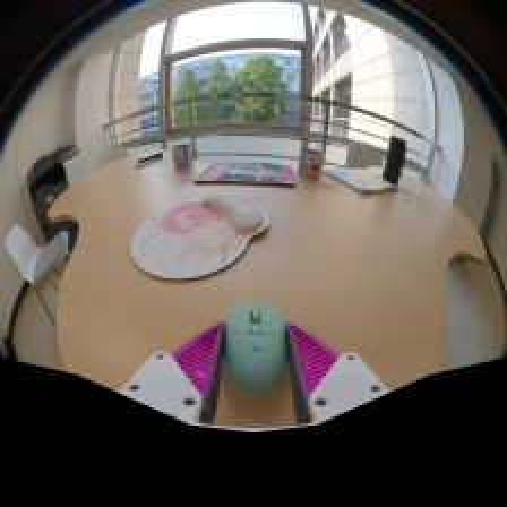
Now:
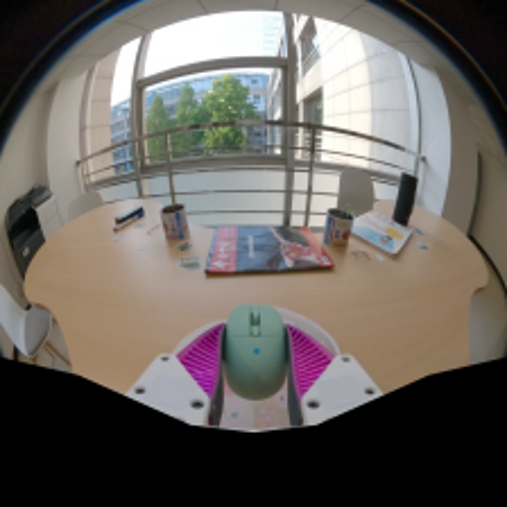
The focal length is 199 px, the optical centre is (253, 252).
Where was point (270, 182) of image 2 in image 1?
[287, 149]
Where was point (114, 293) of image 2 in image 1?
[126, 196]
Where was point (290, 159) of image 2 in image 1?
[306, 130]
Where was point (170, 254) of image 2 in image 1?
[175, 175]
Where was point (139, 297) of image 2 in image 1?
[143, 195]
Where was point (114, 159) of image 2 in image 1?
[141, 124]
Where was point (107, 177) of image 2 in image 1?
[134, 139]
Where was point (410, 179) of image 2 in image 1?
[399, 143]
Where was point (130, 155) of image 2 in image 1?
[157, 120]
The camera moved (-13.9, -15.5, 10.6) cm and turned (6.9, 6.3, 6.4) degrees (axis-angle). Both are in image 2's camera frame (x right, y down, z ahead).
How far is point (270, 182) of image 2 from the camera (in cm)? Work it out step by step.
Match in image 1: (287, 149)
Lens distortion: too large to triangulate
Depth by eye ~ 178.1 cm
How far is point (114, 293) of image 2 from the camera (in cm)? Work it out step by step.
Match in image 1: (126, 196)
Lens distortion: too large to triangulate
Depth by eye ~ 34.6 cm
